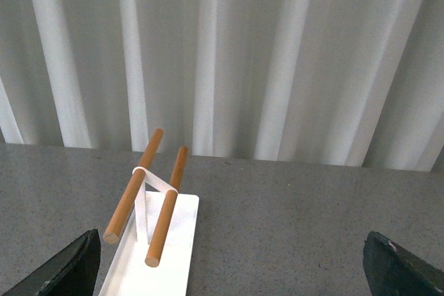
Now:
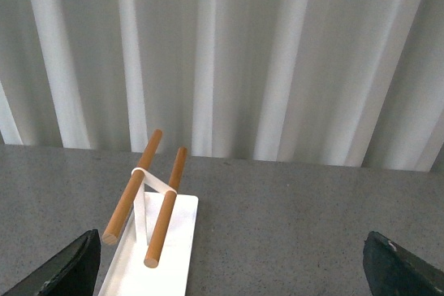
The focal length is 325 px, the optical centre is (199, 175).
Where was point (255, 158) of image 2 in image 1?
[256, 157]
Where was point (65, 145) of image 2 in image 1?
[66, 145]
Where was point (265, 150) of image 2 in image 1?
[266, 150]
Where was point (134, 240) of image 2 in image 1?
[135, 239]
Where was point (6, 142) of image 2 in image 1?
[7, 141]
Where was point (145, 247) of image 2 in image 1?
[146, 246]
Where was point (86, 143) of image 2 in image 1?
[87, 142]
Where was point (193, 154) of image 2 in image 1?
[194, 153]
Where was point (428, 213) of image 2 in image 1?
[429, 213]
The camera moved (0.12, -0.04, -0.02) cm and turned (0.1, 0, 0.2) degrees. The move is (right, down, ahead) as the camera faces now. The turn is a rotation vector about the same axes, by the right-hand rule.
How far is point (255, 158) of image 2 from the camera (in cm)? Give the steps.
Match in image 1: (256, 157)
Lens distortion: small
With the camera's turn undone = (256, 157) rotated by (-0.1, 0, -0.2) degrees = (256, 157)
Shift in x = 256 − 255 = 1 px, too small to triangulate
Estimated depth ≈ 73.9 cm
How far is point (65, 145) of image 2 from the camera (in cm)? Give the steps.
Match in image 1: (66, 145)
Lens distortion: small
With the camera's turn undone = (66, 145) rotated by (-0.1, 0, -0.2) degrees = (66, 146)
Shift in x = 66 − 65 = 1 px, too small to triangulate
Estimated depth ≈ 75.3 cm
